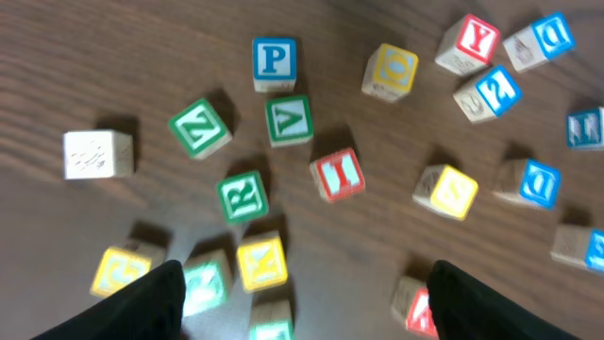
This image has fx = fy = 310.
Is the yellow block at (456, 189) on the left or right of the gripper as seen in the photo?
right
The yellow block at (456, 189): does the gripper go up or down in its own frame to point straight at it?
down
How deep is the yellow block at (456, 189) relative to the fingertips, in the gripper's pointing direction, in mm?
127
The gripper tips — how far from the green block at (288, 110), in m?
0.140
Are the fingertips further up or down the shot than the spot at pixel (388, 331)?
up
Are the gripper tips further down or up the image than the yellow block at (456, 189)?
down
